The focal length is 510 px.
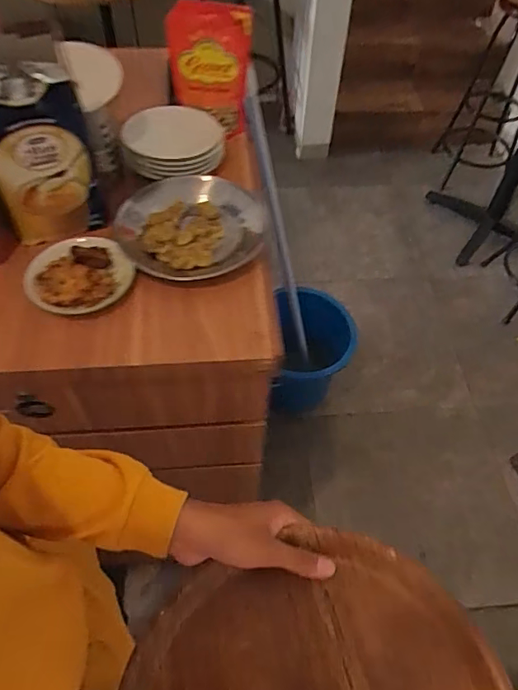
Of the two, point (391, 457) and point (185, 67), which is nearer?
point (185, 67)

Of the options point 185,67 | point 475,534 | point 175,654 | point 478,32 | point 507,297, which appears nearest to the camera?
point 175,654

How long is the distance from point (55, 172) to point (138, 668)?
56.6 centimetres

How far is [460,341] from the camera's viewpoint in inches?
75.10

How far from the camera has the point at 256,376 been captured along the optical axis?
649mm

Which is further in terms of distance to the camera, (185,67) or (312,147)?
(312,147)

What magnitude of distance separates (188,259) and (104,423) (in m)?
0.26

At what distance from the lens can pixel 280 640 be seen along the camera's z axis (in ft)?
1.37

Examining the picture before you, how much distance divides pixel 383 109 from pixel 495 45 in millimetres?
546

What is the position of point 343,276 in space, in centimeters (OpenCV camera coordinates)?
(34.2, -27.7, 207.0)

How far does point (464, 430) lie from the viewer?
165.3 cm

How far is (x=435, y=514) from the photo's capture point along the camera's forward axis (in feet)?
5.03

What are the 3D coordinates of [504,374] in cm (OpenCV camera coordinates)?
(87.1, 10.5, 181.6)

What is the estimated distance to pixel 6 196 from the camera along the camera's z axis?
2.192 ft

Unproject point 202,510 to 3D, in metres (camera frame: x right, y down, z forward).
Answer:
(-0.048, 0.140, 0.434)

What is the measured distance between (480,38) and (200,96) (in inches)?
79.73

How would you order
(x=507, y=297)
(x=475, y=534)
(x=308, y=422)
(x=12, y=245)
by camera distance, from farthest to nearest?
1. (x=507, y=297)
2. (x=308, y=422)
3. (x=475, y=534)
4. (x=12, y=245)

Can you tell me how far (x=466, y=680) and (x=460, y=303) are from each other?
1.79 metres

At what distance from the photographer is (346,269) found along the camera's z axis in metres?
2.08

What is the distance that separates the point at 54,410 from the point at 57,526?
11.41 inches

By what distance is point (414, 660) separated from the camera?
404mm

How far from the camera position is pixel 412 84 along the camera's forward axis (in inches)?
95.57

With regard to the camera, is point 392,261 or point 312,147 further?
point 312,147
